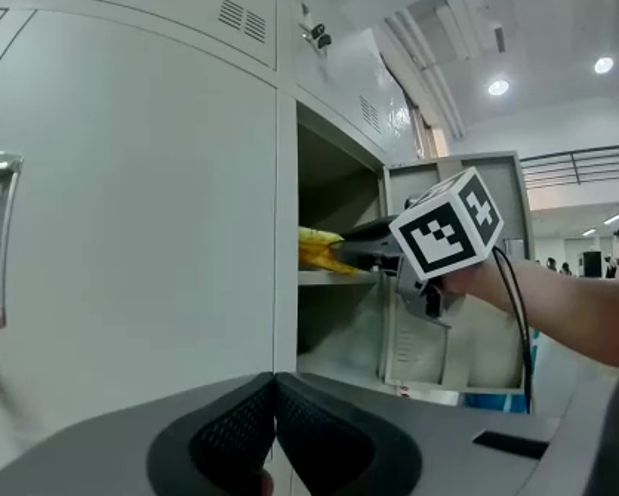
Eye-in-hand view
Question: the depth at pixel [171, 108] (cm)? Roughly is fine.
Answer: Approximately 14 cm.

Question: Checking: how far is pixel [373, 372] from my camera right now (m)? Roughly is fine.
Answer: Approximately 0.44 m.

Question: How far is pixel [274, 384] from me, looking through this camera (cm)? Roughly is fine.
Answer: Approximately 9 cm.

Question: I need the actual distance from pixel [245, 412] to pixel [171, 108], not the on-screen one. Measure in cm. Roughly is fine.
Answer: Approximately 21 cm.

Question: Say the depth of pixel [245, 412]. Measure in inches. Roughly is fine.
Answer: Approximately 3 in.

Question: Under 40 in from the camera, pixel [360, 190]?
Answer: Yes.

